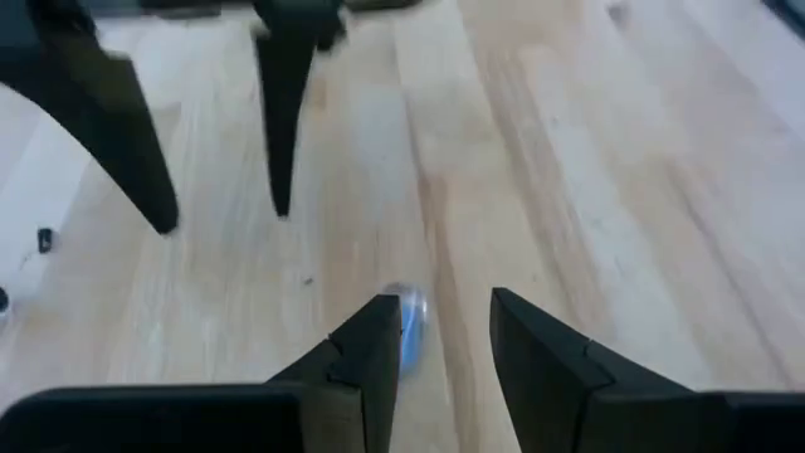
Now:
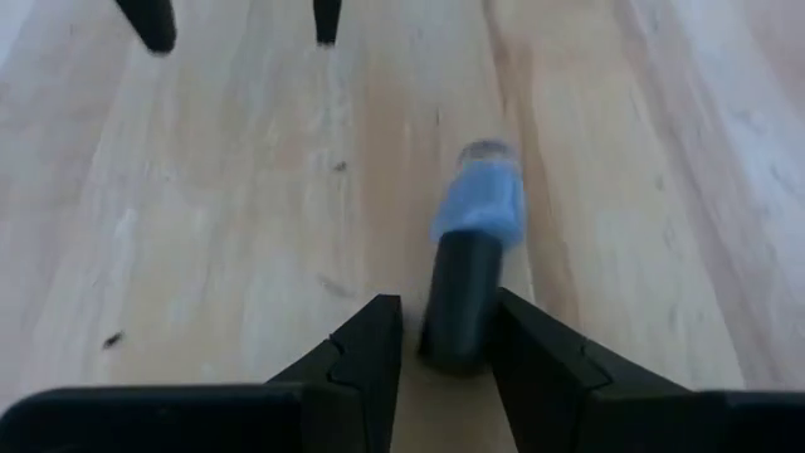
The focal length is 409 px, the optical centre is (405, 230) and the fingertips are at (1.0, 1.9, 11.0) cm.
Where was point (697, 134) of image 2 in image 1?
[563, 239]
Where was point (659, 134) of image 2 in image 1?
[537, 241]
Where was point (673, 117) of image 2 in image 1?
[547, 227]
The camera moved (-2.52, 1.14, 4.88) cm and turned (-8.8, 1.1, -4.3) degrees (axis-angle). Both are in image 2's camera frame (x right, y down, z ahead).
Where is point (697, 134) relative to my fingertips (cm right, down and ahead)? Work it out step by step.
In image 1: (563, 239)
Lens distortion: small
Corrected for the turn = (563, 239) rotated by (8.8, -1.1, 4.3) degrees = (556, 188)
Parallax in x = 556 - 697 = -141 px
Pixels from centre = 556 - 405 = 151 px
Depth = (focal length * move right - pixels from centre * move ahead) / parallax = (409 * (-2.52) - 151 * 4.88) / (-141) = (-1030.68 - 736.88) / (-141) = -1767.56 / (-141) = 12.5 cm
Right of the camera = (x - centre x) * depth / focal length = (697 - 405) * 12.5 / 409 = 8.9 cm
Down from the camera = (y - centre y) * depth / focal length = (134 - 230) * 12.5 / 409 = -2.9 cm
Offset = (right, down, depth) - fingertips = (8.9, -2.9, 12.5) - (1.0, 1.9, 11.0) = (7.9, -4.8, 1.5) cm
Would closing now pinch that exact spot? no
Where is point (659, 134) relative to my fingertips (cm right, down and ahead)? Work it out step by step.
In image 1: (537, 241)
Lens distortion: small
Corrected for the turn = (537, 241) rotated by (8.8, -1.1, 4.3) degrees = (530, 188)
Parallax in x = 530 - 659 = -129 px
Pixels from centre = 530 - 405 = 125 px
Depth = (focal length * move right - pixels from centre * move ahead) / parallax = (409 * (-2.52) - 125 * 4.88) / (-129) = (-1030.68 - 610) / (-129) = -1640.68 / (-129) = 12.7 cm
Right of the camera = (x - centre x) * depth / focal length = (659 - 405) * 12.7 / 409 = 7.9 cm
Down from the camera = (y - centre y) * depth / focal length = (134 - 230) * 12.7 / 409 = -3.0 cm
Offset = (right, down, depth) - fingertips = (7.9, -3.0, 12.7) - (1.0, 1.9, 11.0) = (6.9, -4.9, 1.7) cm
Would closing now pinch that exact spot? no
